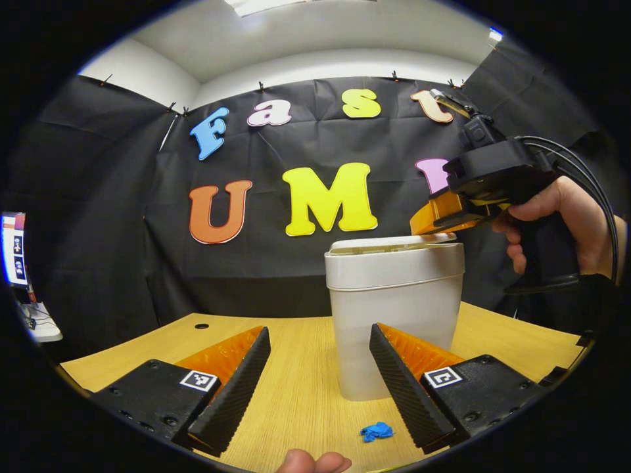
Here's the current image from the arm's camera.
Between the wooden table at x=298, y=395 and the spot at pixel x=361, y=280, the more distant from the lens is the wooden table at x=298, y=395.
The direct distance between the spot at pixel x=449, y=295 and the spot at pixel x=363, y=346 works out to 138 mm.
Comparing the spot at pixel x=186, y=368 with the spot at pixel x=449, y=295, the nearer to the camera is the spot at pixel x=186, y=368.
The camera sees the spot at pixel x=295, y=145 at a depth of 882 mm.
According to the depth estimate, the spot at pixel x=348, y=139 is 875 mm from the camera.
